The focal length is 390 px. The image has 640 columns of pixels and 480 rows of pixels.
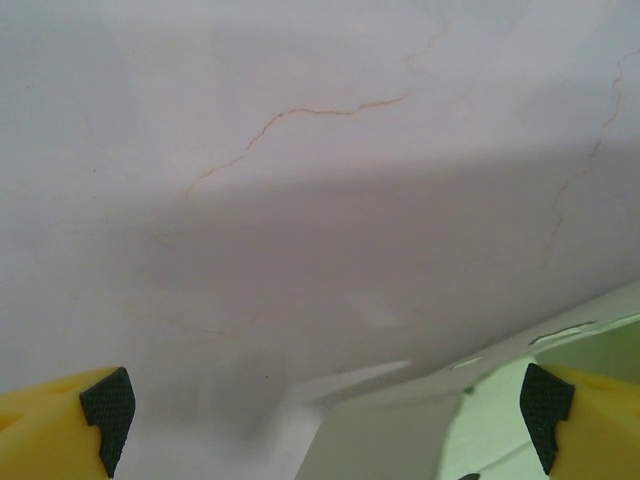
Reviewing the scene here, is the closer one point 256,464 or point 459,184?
point 256,464

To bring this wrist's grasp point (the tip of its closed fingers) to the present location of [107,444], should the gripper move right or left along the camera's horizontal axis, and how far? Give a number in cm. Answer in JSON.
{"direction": "left", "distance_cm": 4.8}

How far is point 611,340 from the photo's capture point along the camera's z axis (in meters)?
0.189

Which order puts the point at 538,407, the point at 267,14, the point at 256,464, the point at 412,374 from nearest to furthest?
the point at 538,407 → the point at 256,464 → the point at 412,374 → the point at 267,14

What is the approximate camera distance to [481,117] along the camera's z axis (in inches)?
8.82

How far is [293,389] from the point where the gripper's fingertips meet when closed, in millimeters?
72

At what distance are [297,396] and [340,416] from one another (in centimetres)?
1.9

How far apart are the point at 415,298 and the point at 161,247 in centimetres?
11.6

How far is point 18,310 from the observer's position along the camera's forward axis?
15.3cm

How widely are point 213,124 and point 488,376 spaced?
0.572 ft

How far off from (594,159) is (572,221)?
4.7 centimetres

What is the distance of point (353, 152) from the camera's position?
0.663ft

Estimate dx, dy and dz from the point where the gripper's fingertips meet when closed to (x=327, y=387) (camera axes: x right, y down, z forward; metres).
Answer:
(0.001, 0.026, 0.068)

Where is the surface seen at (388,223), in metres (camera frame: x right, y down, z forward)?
(0.033, -0.008, 0.192)

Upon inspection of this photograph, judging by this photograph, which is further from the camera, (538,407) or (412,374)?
(412,374)

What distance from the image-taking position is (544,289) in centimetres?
19.4

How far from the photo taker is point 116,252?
166mm

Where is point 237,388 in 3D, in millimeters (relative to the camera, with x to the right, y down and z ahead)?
(-33, 59, 156)

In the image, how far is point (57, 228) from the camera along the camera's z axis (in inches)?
6.52

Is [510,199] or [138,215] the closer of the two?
[138,215]

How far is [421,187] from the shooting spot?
0.662 ft

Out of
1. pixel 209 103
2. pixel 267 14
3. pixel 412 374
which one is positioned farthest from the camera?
pixel 267 14

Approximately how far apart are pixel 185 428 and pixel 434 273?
0.125 metres

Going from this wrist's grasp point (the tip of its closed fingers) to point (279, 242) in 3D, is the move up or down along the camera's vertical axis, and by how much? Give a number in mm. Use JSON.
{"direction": "up", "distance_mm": 33}

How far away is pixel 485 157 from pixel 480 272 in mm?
67

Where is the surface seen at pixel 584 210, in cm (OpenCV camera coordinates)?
(14.5, -1.6, 21.4)

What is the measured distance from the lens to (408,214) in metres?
0.195
